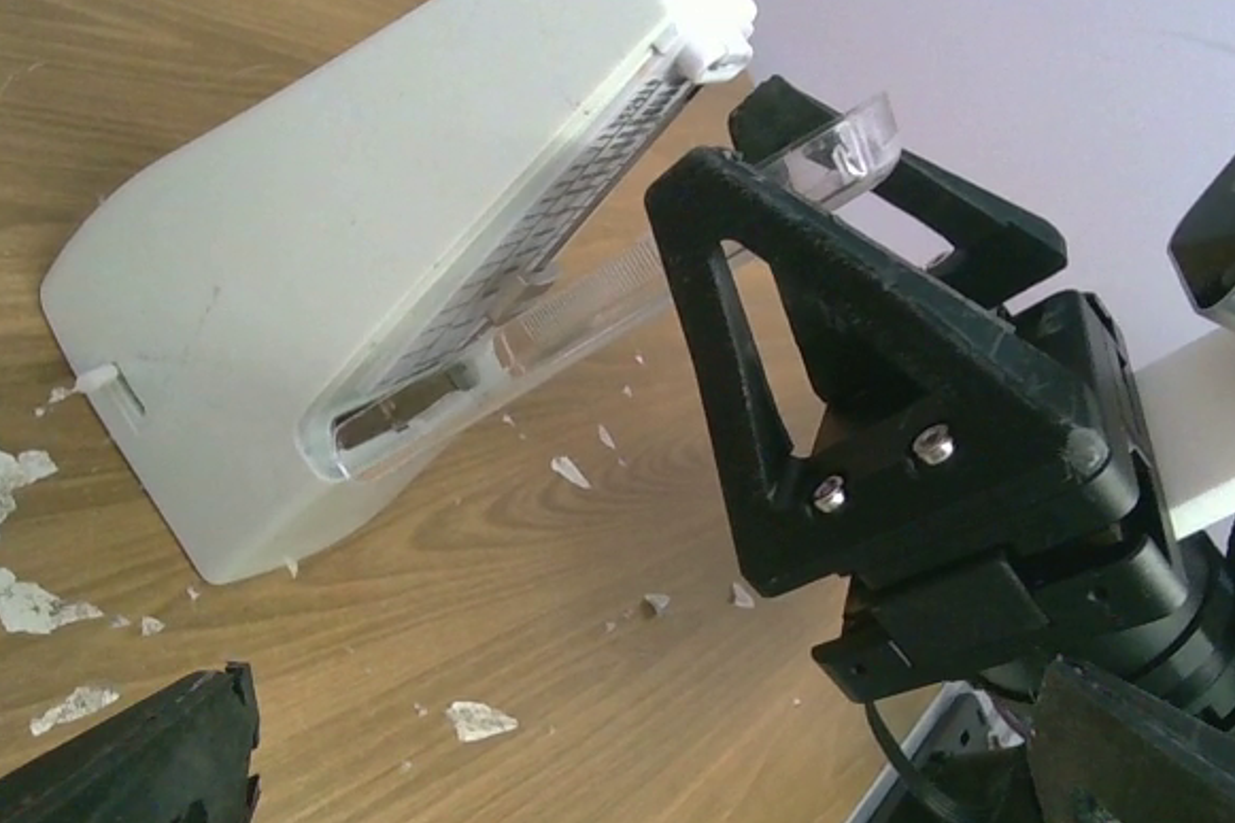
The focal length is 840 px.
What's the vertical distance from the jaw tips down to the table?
177 mm.
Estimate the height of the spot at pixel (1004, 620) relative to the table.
194 mm.
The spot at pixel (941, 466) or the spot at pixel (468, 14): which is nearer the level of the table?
The spot at pixel (468, 14).
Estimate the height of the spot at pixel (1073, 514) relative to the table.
213 mm.
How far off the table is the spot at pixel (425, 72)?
147 mm.
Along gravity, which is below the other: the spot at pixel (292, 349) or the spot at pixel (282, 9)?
The spot at pixel (282, 9).
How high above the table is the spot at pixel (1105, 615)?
209 mm.
